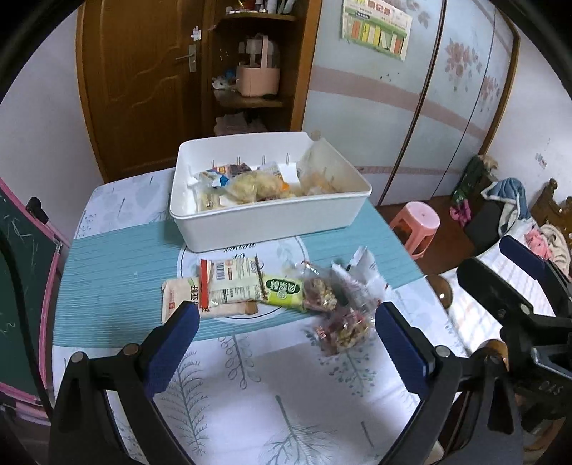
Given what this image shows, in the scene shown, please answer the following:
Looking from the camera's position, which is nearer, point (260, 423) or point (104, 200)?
point (260, 423)

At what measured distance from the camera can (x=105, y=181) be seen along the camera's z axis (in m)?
1.242

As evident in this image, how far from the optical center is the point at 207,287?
0.267 meters

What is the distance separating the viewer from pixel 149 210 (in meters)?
0.381

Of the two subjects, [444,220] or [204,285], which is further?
[444,220]

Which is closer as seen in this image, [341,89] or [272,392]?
[272,392]

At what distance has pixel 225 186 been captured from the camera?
1.204 feet

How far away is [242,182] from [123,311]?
0.930 ft

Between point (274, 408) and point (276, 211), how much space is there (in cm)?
25.7

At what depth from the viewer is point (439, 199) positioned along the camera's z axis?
186.2 cm

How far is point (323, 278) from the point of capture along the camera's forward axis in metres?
0.290

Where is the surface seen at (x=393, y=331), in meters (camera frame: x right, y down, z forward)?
(0.050, 0.041, 0.087)

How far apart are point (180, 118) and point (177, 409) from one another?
154.7 cm

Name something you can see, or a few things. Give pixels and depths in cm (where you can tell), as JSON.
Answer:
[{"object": "white torn wrapper", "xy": [361, 275], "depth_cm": 26.4}, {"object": "green snack bar", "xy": [282, 289], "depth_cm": 28.7}, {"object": "tan snack pack", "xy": [178, 297]}, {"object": "green chalkboard", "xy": [35, 277]}, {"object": "pink stool", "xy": [414, 221], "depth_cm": 106.1}, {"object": "white bin", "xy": [267, 218], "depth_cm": 31.4}]

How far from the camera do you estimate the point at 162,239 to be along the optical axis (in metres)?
0.339

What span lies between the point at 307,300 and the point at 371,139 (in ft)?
3.716

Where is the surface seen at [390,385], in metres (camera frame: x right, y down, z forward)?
(0.141, 0.189, 0.222)

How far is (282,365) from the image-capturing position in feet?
0.777
